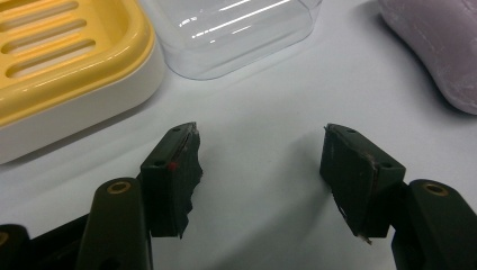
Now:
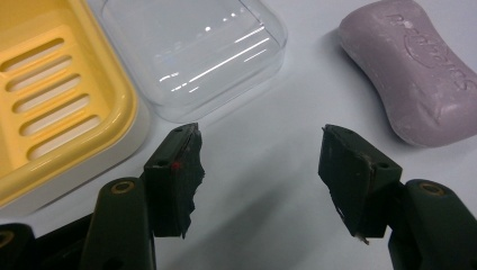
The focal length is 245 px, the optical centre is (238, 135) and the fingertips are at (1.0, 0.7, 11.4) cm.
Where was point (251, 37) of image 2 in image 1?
out of view
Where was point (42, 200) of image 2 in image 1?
[22, 146]
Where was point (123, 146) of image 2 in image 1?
[131, 88]
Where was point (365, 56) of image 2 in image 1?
[410, 18]
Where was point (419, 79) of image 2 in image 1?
out of view
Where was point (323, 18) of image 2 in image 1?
out of view
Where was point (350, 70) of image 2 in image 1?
[387, 39]
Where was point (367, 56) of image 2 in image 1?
[413, 17]
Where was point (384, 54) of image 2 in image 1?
[436, 11]
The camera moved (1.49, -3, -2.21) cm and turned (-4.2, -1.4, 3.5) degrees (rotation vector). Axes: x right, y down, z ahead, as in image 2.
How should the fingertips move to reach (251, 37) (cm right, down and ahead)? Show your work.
In image 1: out of view, so can't triangulate
Depth by eye ≈ 17.1 cm
Right of the camera = (x − centre x) × depth / focal length = (251 − 238) × 17.1 / 245 = 0.9 cm
Down from the camera = (y − centre y) × depth / focal length = (37 − 135) × 17.1 / 245 = -6.8 cm
From the fingertips = (right, down, depth) − fingertips = (0.9, -6.8, 17.1) − (1.0, 0.7, 11.4) = (-0.1, -7.5, 5.7) cm
Between the fingers? no
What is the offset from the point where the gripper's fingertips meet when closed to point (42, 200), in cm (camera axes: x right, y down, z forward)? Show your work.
In image 1: (22, 146)
Lens distortion: small
With the camera's turn undone = (22, 146) rotated by (4.2, 1.4, -3.5) degrees = (33, 141)
Parallax in y = 141 − 200 = -59 px
Pixels from centre = 141 − 135 = 6 px
Depth = (focal length × move down − pixels from centre × move ahead) / parallax = (245 × (-3) − 6 × (-2.21)) / (-59) = (-735 − (-13.26)) / (-59) = -721.74 / (-59) = 12.2 cm
Right of the camera ≈ -9.9 cm
Down from the camera ≈ 3.3 cm
From the fingertips = (right, down, depth) − fingertips = (-9.9, 3.3, 12.2) − (1.0, 0.7, 11.4) = (-10.9, 2.6, 0.8) cm
Between the fingers? no
